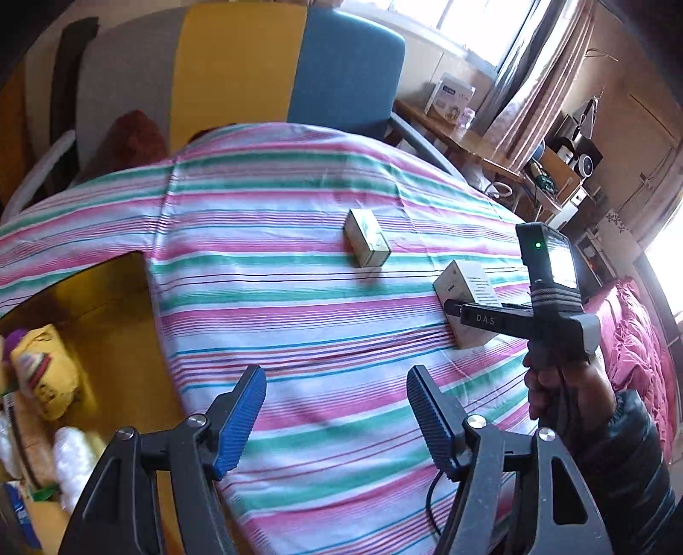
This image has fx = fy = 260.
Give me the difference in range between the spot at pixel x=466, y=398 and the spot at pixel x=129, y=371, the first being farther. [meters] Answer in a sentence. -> It's 0.079 m farther away.
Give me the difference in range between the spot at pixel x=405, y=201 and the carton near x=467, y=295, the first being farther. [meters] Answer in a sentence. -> It's 0.136 m farther away.
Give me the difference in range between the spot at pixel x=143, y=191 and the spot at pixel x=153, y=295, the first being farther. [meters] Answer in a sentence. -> It's 0.060 m farther away.
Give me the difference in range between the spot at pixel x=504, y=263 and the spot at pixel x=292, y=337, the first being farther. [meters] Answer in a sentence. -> It's 0.196 m farther away.
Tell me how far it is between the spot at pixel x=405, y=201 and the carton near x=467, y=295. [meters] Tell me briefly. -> Around 0.211 m, point to point.
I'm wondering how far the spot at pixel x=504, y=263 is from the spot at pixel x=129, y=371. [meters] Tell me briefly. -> Estimated: 0.583 m.
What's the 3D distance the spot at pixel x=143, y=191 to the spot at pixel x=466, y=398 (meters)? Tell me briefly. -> Straight line: 0.487 m.
